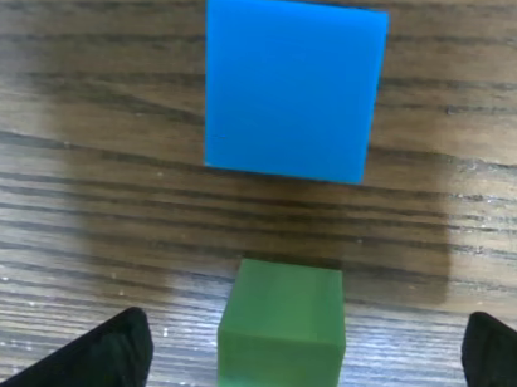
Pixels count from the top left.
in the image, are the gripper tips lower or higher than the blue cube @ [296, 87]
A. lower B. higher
A.

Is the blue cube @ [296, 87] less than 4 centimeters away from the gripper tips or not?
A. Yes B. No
B.

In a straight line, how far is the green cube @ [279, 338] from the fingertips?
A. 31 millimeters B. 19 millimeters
B.

